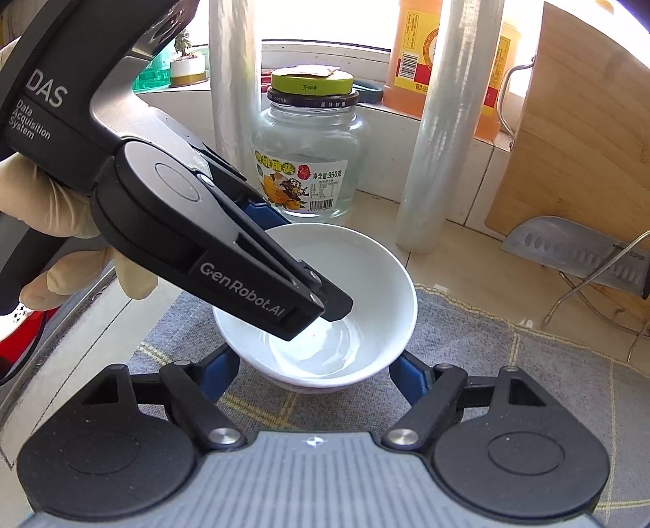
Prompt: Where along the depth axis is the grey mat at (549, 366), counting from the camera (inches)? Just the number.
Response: 7.8

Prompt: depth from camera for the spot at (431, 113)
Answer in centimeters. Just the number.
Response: 20.0

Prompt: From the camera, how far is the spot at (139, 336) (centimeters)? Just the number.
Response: 20.6

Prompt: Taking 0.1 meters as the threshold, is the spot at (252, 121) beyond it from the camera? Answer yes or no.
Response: Yes.

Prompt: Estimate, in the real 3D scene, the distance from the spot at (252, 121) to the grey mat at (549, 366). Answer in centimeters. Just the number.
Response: 37.4

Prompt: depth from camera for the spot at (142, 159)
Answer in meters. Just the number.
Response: 0.069

